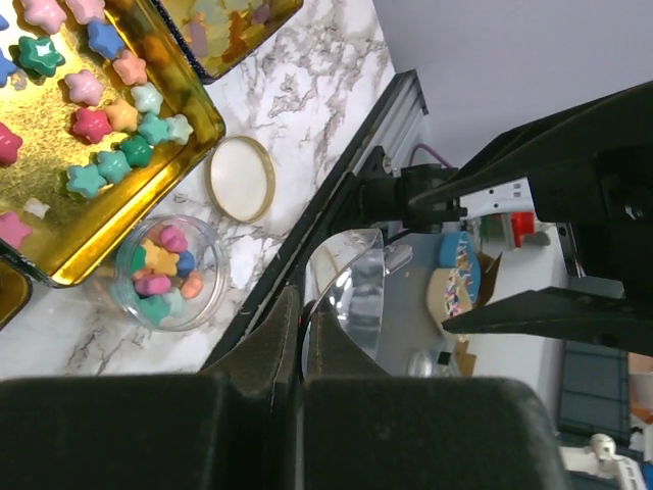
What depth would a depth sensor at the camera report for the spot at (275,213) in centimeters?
45
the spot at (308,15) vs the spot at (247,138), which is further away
spot at (308,15)
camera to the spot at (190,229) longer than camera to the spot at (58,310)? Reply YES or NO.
YES
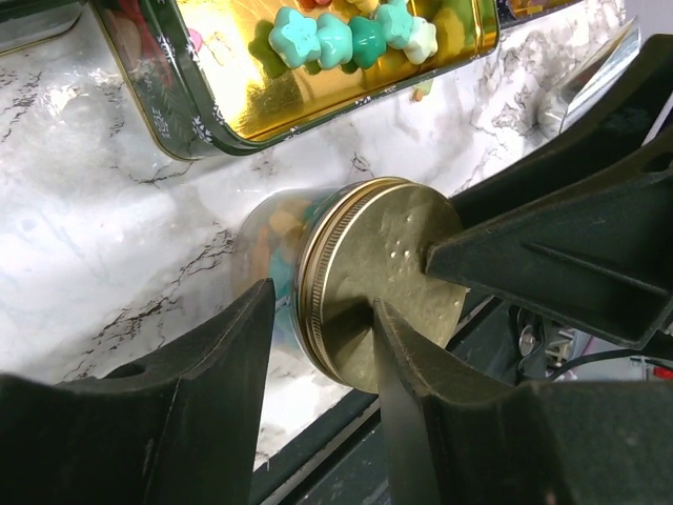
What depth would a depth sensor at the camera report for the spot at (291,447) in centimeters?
22
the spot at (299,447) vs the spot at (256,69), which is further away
spot at (299,447)
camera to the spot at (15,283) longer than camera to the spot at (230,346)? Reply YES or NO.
YES
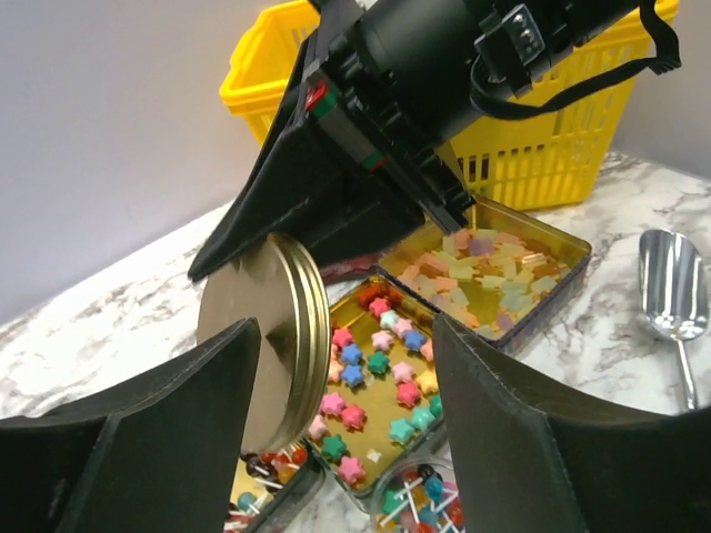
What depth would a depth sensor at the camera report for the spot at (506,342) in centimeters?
40
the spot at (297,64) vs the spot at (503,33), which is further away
spot at (297,64)
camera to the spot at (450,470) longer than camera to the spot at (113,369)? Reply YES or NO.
NO
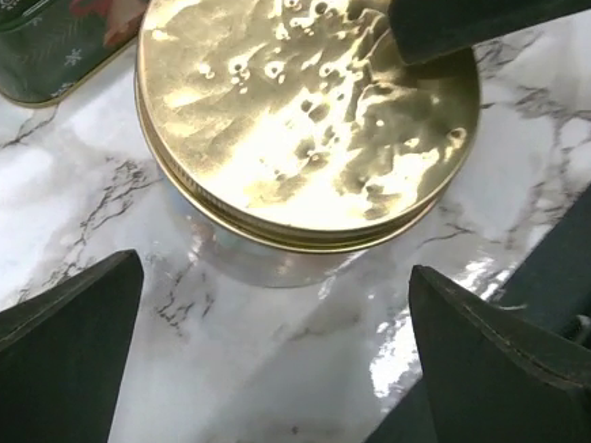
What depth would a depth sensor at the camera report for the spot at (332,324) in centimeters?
17
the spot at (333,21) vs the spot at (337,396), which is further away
spot at (337,396)
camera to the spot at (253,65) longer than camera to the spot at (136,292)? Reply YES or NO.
NO
